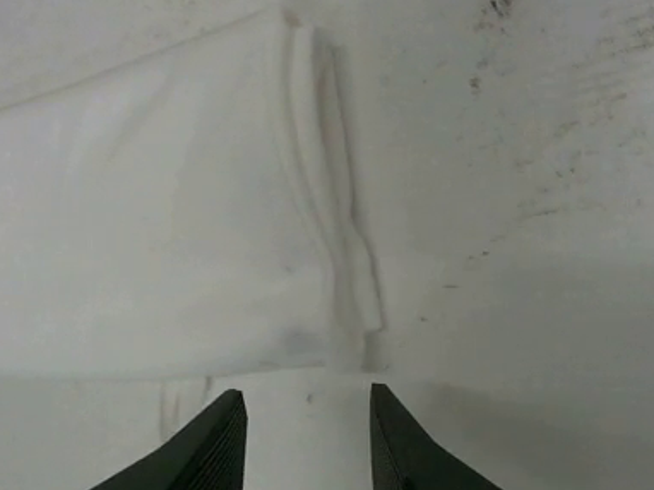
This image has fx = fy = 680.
Input: Of the surface at 158,77 and the surface at 398,40, which one is farther from the camera?
Output: surface at 158,77
Input: At what distance from the camera does the surface at 254,16 appear in mm?
Output: 196
Input: Let me know whether the surface at 469,141 is farther from the camera than 400 millimetres. (yes/no)
Output: no
Input: Could you tell me how far apart the surface at 254,16 and the surface at 398,40 really are in mm?
Output: 46
Input: How far is the surface at 517,203 to the surface at 519,463 in mm?
Output: 65
Input: In this picture, how far from the camera is the surface at 517,203 in mm?
Output: 160
